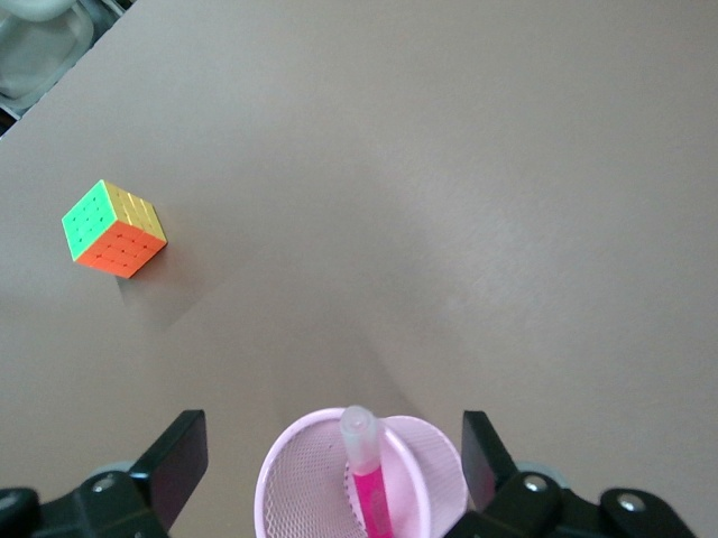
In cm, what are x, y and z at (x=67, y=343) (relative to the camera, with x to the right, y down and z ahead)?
(-31.4, 7.5, 46.1)

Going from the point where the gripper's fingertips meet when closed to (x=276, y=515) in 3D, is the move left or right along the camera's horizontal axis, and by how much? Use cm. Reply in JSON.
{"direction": "left", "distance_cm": 3.4}

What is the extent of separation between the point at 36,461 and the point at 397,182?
0.446 meters

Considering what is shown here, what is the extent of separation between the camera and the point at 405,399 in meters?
0.299

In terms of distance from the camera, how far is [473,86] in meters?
0.346

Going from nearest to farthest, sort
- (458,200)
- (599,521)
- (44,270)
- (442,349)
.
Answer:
(599,521) → (442,349) → (458,200) → (44,270)

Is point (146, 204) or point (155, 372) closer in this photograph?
point (155, 372)

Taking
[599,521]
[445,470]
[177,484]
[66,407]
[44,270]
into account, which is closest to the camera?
[599,521]

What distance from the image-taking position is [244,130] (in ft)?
1.447

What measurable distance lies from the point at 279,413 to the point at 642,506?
27.8 centimetres

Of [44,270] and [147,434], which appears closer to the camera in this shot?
[147,434]

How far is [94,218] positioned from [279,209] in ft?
0.574

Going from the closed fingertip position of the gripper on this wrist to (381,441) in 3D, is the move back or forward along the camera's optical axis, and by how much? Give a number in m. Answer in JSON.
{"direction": "forward", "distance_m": 0.039}

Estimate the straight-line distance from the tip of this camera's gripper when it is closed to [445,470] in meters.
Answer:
0.117

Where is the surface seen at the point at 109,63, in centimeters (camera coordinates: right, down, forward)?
(-34.5, -28.8, 58.9)

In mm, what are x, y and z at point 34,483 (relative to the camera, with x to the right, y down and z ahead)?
(-320, 205, 422)

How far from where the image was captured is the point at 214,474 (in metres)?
0.343

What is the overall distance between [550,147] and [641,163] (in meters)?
0.058

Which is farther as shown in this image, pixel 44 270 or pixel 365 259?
pixel 44 270

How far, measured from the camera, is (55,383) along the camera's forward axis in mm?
451

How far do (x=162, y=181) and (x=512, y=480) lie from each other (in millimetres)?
471

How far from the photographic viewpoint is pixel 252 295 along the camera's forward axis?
37.8 centimetres

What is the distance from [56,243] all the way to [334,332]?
0.403 metres

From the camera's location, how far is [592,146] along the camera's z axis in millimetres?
294

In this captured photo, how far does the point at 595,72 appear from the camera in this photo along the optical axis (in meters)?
0.308

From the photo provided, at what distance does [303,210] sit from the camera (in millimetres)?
381

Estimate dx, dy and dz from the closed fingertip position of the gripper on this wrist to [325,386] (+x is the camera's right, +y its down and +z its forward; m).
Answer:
(-0.017, 0.022, 0.162)
